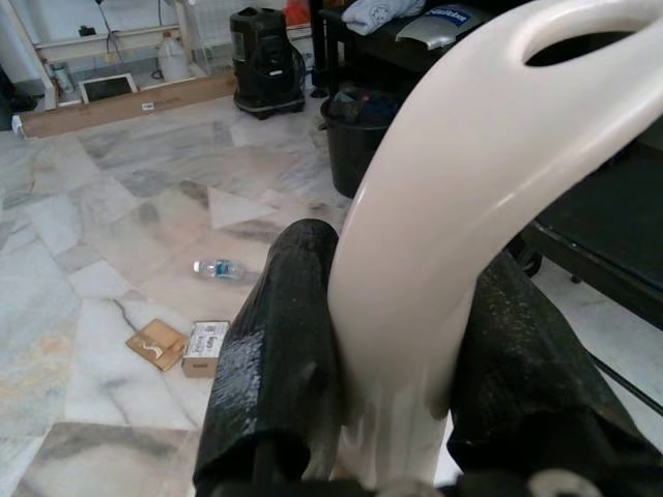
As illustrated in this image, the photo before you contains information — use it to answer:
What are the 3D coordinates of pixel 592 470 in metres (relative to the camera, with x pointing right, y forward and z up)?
(0.042, 0.068, -0.037)

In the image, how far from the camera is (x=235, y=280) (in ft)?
3.535

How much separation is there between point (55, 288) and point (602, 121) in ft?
4.175

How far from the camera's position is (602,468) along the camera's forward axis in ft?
0.223

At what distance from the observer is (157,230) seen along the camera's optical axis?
4.080ft

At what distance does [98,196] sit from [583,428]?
61.67 inches

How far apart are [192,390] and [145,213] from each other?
67.2 cm

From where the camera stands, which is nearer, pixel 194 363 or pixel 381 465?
pixel 381 465

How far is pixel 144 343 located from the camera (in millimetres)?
933

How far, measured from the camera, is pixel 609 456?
2.67 inches

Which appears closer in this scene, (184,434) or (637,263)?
(637,263)

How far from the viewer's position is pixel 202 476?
0.220 ft

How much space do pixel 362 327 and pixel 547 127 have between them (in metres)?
0.043

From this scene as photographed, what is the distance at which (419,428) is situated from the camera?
72 millimetres

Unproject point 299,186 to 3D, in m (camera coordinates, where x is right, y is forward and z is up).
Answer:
(-0.105, 1.388, 0.189)

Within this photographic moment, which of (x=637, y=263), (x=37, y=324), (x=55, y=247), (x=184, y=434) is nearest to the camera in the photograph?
(x=637, y=263)

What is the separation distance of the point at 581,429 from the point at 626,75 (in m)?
0.057

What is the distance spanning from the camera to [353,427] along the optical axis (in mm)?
73

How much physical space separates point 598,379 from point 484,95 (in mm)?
55

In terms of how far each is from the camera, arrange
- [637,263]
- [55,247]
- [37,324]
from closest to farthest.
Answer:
[637,263] < [37,324] < [55,247]

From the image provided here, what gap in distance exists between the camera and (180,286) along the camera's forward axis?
1.068 meters

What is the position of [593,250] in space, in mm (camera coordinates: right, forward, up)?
(359, 576, -8)

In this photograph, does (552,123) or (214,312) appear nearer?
(552,123)
